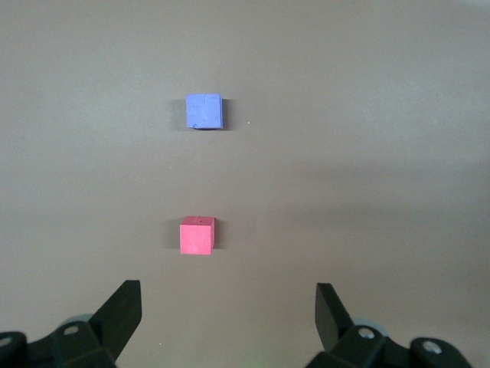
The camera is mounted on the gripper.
1. If this image were a map with north pointing up, which of the purple cube seen at (204, 112) or the red cube seen at (197, 234) would lie further north?
A) the purple cube
B) the red cube
A) the purple cube
2. When packing items in order from the camera's right side to its left side, would the gripper be packed after the red cube seen at (197, 234)?
A) no
B) yes
A) no
3. With y growing downward, would a filter keeping objects whose y is greater than the y of the red cube seen at (197, 234) keep the purple cube seen at (204, 112)?
A) yes
B) no
B) no
4. Which word, left or right, makes 'the red cube seen at (197, 234) is not to the ___ of the gripper' false from the camera's view?
A) right
B) left
B) left
